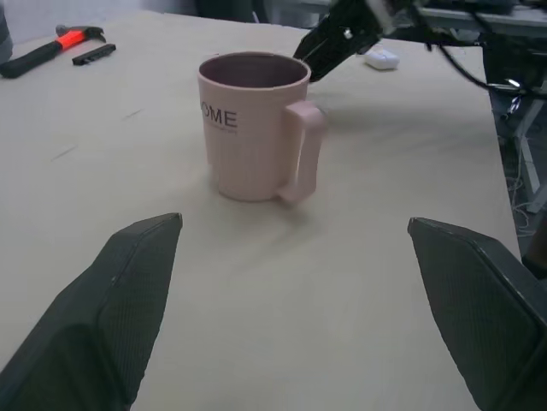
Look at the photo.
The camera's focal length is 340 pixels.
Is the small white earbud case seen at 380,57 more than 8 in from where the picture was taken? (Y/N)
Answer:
Y.
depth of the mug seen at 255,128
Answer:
8.7 in.
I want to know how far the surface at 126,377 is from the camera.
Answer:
2.6 in.
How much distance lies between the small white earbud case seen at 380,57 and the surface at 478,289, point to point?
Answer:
19.4 in.
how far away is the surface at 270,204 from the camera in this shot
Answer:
10.5 in.
